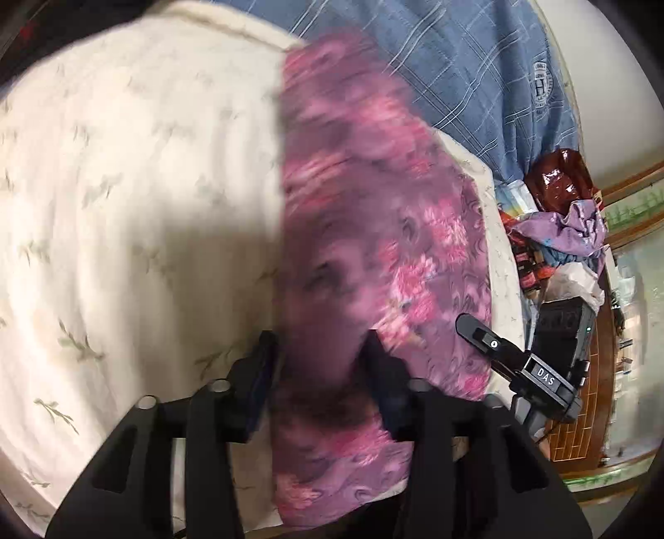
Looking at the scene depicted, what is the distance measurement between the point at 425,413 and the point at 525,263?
2.118ft

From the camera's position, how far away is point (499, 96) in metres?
0.33

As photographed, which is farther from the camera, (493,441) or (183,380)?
(183,380)

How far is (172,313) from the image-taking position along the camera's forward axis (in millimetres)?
107

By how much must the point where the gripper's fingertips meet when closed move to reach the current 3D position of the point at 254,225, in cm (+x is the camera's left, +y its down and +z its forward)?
(3.9, -6.2, 1.3)

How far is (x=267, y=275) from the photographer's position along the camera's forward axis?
14.1 centimetres

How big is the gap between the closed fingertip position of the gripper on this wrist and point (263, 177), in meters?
0.10

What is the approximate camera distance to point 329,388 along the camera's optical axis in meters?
0.11

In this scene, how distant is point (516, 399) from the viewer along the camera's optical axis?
144 mm

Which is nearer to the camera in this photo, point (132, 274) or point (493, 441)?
point (493, 441)

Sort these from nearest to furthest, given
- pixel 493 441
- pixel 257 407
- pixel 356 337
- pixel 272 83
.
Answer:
pixel 493 441 → pixel 257 407 → pixel 356 337 → pixel 272 83

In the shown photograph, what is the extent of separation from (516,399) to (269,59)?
0.41m

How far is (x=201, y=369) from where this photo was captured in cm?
10.8

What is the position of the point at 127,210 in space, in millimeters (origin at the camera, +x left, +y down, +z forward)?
(102, -33, 103)

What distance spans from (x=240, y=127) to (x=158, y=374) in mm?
165

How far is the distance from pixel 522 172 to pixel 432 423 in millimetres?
759

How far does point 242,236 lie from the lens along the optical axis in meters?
0.14

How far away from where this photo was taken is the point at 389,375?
3.24 inches

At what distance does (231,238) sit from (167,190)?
0.05m

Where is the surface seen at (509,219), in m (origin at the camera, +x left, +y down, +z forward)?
(-0.488, -0.138, 0.522)

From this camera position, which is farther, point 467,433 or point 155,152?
point 155,152

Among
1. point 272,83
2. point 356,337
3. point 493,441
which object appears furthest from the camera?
point 272,83

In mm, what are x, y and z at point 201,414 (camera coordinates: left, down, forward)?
(35, 41, 60)

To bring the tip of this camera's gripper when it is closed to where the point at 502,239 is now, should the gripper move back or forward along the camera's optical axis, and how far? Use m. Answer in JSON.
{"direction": "forward", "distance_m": 0.299}

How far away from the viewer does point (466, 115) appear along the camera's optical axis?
0.37 m

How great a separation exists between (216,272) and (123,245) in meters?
0.05

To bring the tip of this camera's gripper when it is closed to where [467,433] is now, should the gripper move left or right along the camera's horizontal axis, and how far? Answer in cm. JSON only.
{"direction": "right", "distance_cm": 4.9}
